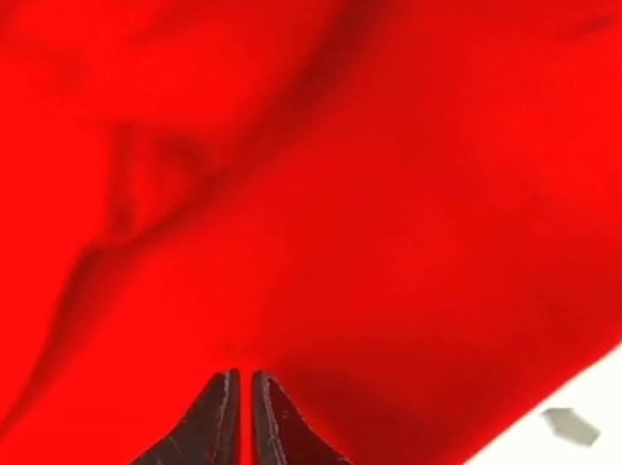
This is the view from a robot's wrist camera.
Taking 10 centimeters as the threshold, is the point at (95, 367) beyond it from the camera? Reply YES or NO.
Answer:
YES
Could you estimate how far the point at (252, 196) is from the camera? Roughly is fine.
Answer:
16 centimeters
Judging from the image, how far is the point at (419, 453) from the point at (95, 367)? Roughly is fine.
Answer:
8 centimeters
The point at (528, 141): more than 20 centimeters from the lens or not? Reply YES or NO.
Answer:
NO
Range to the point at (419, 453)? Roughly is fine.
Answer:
16 centimeters
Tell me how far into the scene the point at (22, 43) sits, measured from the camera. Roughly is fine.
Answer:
16 centimeters
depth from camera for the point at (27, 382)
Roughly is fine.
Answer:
17 centimeters
